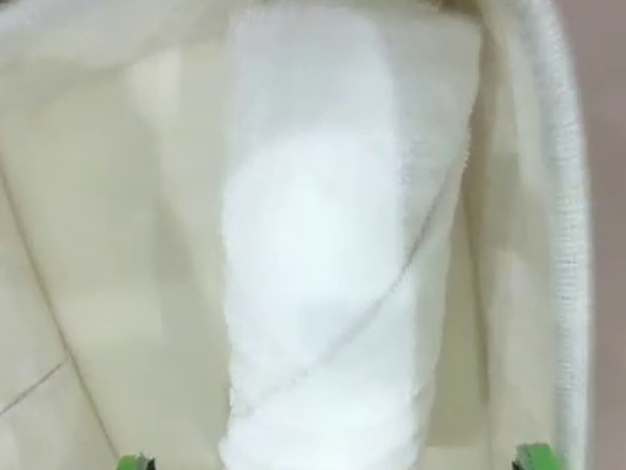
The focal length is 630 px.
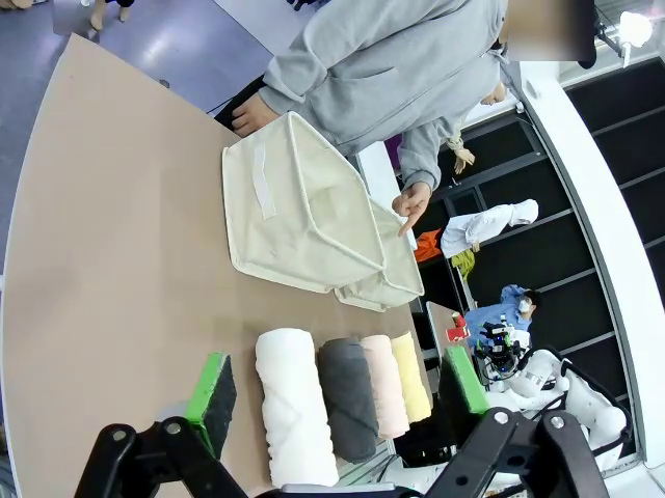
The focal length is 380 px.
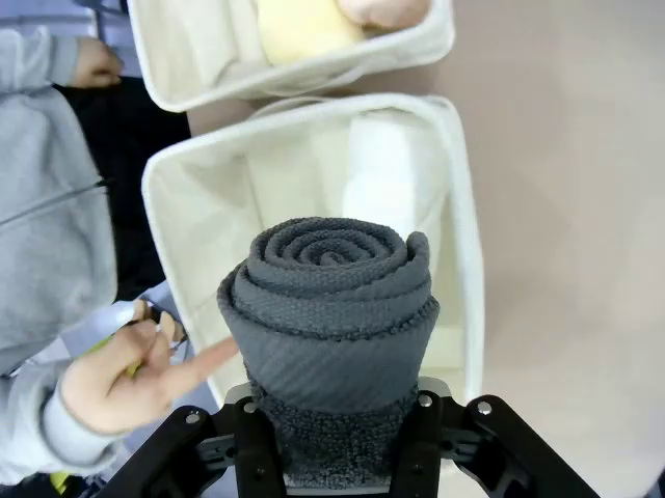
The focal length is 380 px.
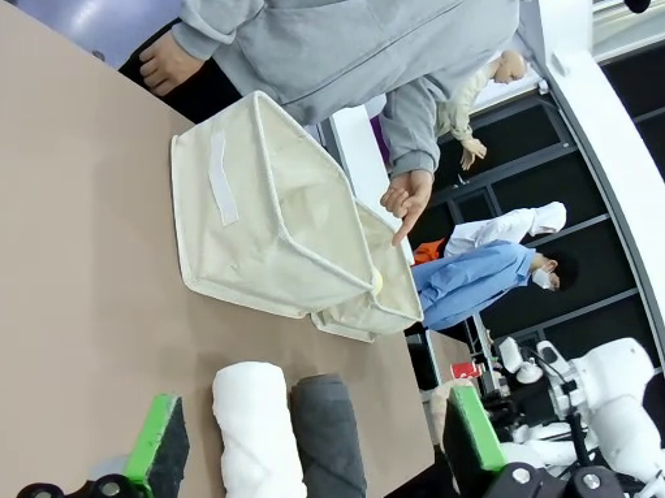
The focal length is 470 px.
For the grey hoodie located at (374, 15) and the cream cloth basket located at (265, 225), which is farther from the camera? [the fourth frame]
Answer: The grey hoodie
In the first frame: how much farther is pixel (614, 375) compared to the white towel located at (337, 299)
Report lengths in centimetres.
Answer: 8.4 centimetres
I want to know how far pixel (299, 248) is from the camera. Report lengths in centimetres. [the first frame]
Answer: 18.4 centimetres
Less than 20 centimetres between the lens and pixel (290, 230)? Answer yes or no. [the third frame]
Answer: Yes
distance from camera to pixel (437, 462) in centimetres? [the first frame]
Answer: 29.0 centimetres
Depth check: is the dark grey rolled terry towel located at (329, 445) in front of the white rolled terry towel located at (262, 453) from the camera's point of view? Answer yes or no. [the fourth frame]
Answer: No
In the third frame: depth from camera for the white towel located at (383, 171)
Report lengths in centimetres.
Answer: 24.9 centimetres
